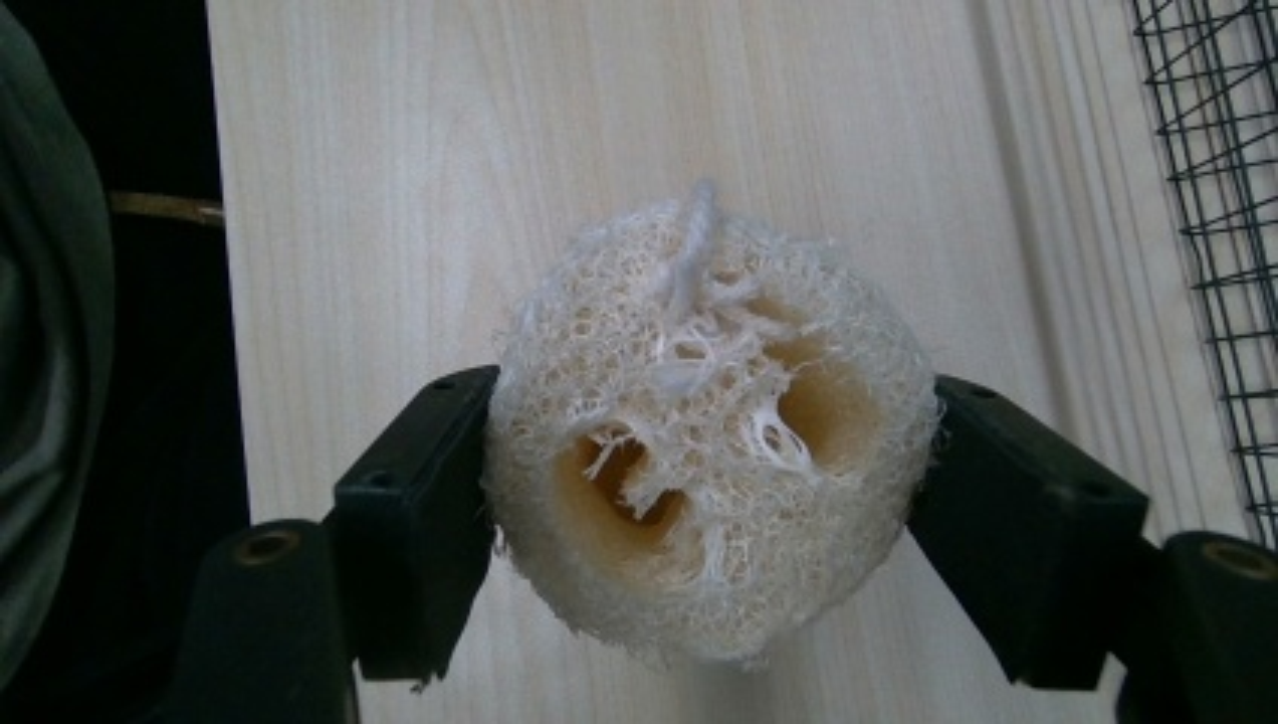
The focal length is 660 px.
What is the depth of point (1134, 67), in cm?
16.5
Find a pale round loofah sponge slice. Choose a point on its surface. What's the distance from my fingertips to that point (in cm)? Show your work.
Where the fingertips would meet: at (689, 399), depth: about 11.2 cm
Pale round loofah sponge slice: at (712, 414), depth: about 7.1 cm
Forward = object depth - fingertip depth = 7.1 - 11.2 = -4.1 cm
Right of the fingertips: about -0.1 cm
Down from the fingertips: about -0.1 cm
Straight-line distance = sqrt(forward^2 + right^2 + down^2) = sqrt((-4.1)^2 + (-0.1)^2 + (-0.1)^2) = 4.1 cm
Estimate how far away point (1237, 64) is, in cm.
16.3
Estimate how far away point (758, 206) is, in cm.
16.8
